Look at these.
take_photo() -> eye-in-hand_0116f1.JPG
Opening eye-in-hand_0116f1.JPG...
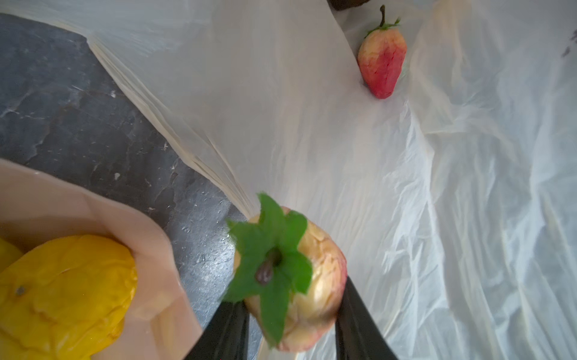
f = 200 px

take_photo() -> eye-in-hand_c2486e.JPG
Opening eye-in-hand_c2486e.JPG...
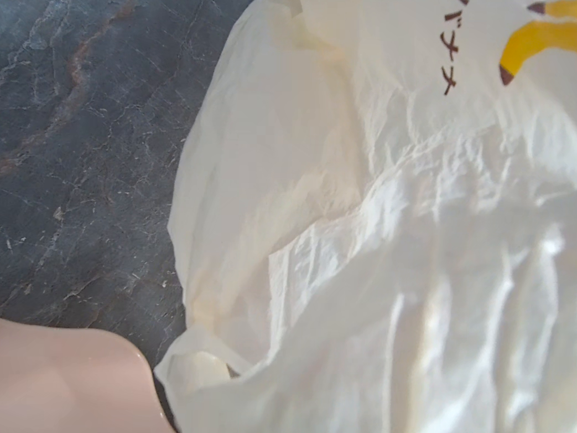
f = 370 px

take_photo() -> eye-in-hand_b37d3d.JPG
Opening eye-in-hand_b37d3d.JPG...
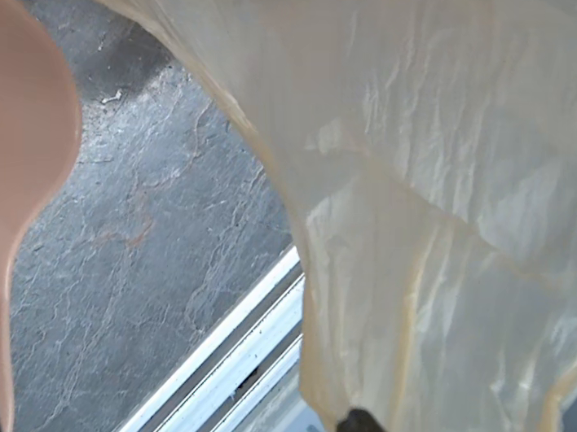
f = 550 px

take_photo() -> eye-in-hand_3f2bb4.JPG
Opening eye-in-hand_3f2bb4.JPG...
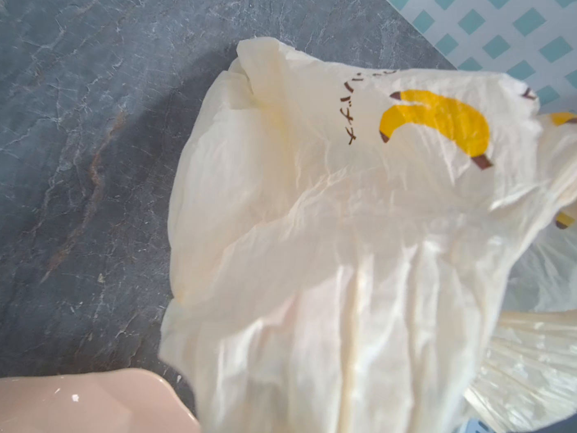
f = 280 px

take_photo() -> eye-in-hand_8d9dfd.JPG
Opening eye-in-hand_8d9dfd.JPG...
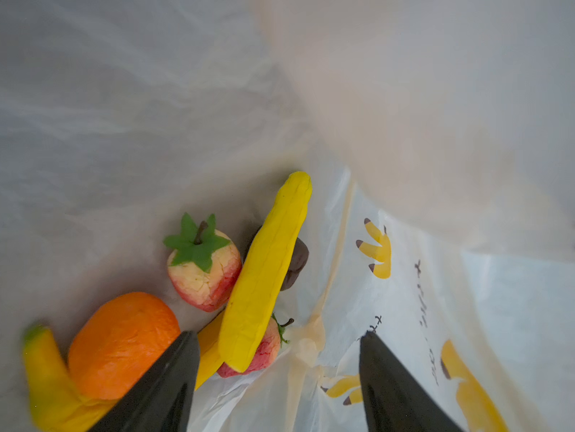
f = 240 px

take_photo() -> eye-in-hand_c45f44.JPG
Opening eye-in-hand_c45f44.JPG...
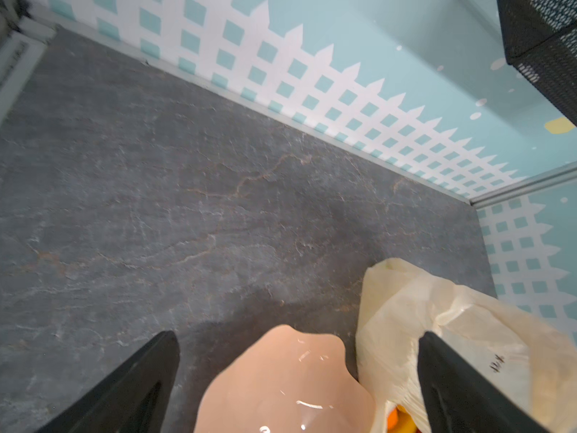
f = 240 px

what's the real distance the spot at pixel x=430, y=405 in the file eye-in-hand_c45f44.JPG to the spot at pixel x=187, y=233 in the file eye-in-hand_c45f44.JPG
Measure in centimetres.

33.8

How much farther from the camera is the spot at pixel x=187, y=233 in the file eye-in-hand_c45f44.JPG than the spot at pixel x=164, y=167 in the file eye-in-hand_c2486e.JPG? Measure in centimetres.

7.7

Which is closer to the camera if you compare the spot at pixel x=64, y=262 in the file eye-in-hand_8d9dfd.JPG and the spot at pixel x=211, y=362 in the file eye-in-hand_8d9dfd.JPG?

spot at pixel x=64, y=262 in the file eye-in-hand_8d9dfd.JPG

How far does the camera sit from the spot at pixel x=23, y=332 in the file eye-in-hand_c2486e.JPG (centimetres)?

18.2

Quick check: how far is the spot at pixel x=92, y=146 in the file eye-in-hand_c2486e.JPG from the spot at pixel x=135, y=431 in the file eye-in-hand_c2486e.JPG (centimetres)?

17.4

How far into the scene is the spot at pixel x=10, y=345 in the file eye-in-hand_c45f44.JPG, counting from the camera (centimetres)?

25.3

